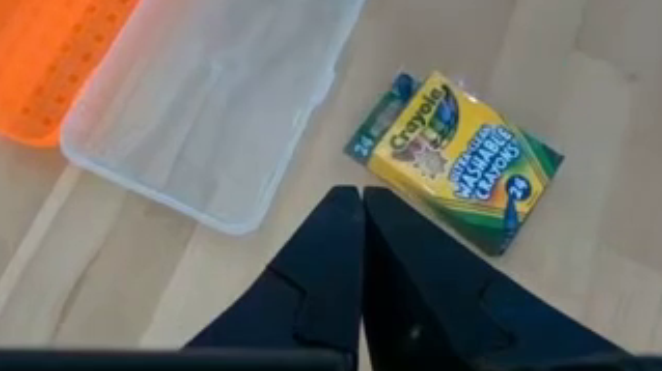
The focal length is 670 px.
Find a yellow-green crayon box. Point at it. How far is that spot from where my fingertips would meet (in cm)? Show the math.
Where the fingertips would meet: at (360, 223), depth: about 11.0 cm
Yellow-green crayon box: at (438, 144), depth: about 41.3 cm
Forward = object depth - fingertip depth = 41.3 - 11.0 = 30.3 cm
Right of the fingertips: about 7.6 cm
Down from the fingertips: about 0.4 cm
Distance = sqrt(forward^2 + right^2 + down^2) = sqrt(30.3^2 + 7.6^2 + 0.4^2) = 31.2 cm
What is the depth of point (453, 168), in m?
0.407
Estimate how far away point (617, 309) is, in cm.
40.7
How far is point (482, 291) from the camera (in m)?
0.070
